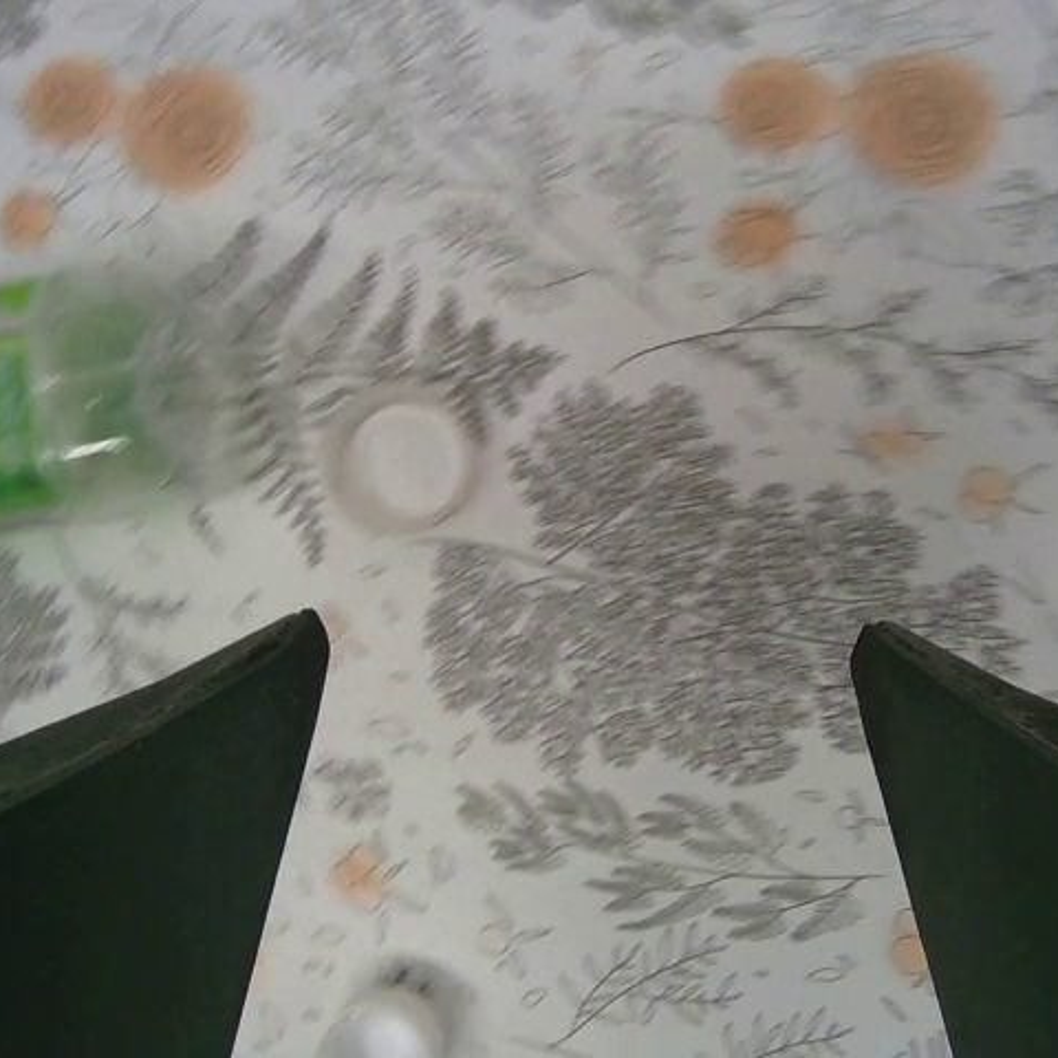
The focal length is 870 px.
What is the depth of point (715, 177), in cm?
24.3
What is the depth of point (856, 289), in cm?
23.6
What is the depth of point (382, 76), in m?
0.257
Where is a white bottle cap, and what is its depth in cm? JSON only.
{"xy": [389, 1023], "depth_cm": 22.8}
